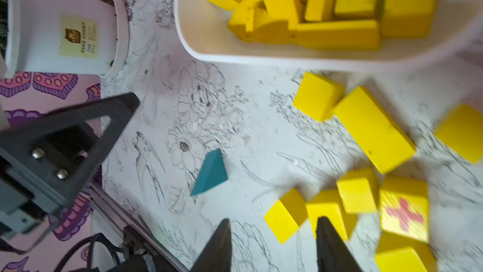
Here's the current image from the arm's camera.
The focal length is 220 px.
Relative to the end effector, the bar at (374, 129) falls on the right.
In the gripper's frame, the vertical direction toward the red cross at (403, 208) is down.
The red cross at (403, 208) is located 104 millimetres from the end effector's fingertips.
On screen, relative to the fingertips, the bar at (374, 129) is higher.
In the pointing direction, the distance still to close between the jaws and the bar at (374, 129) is 82 millimetres.
